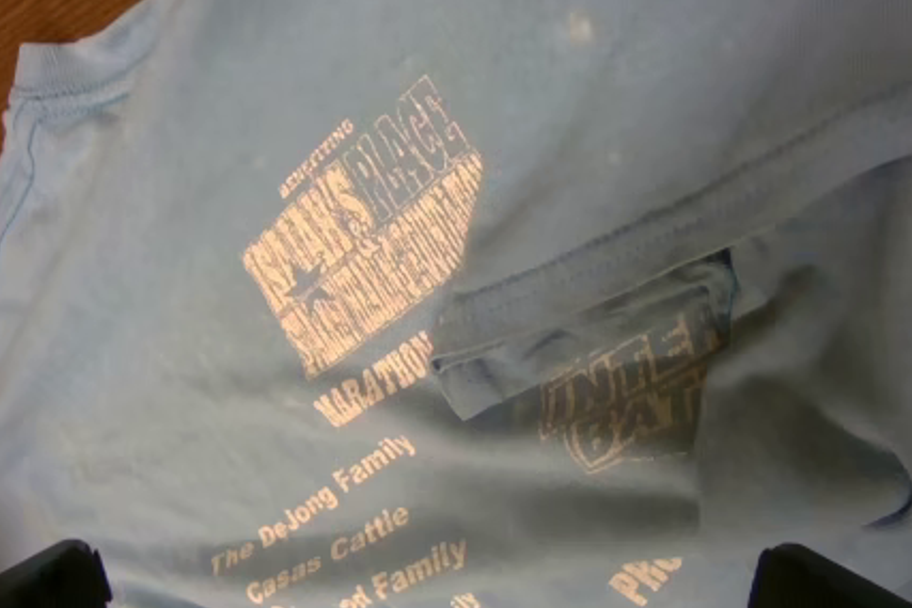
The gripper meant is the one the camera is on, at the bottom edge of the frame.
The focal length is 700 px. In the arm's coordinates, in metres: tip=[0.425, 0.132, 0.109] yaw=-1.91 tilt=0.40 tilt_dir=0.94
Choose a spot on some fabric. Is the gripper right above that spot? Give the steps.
Fabric: at (535, 274)
Where the gripper would land: (583, 331)
Offset right in the image ≈ -0.015 m
Offset up in the image ≈ 0.015 m
Image right, in the arm's axes = (cos(yaw), sin(yaw)) = (cos(-1.91), sin(-1.91)) = (-0.333, -0.943)
Image up, in the arm's axes = (-sin(yaw), cos(yaw)) = (0.943, -0.333)
Move = offset right * image right + offset up * image up = -0.015 * (-0.333, -0.943) + 0.015 * (0.943, -0.333) = (0.019, 0.009) m
Goal = tip + move = (0.425, 0.132) + (0.019, 0.009) = (0.444, 0.141) m
Length of the move = sqrt(0.019^2 + 0.009^2) = 0.021 m
Lined up (within 0.02 m)? 0.021 >= 0.02, so no
